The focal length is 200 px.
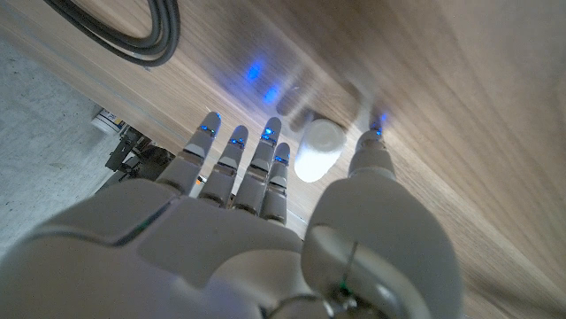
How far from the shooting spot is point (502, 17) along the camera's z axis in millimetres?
70

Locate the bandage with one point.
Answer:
[317,151]

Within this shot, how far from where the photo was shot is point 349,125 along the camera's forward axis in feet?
0.493

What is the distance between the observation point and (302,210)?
0.452 m

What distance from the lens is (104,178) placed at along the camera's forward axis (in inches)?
54.17

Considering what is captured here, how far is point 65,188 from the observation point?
1062 millimetres

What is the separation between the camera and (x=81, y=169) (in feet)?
3.608

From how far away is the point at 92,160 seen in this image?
1.147 m

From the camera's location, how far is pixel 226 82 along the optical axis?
0.184 m
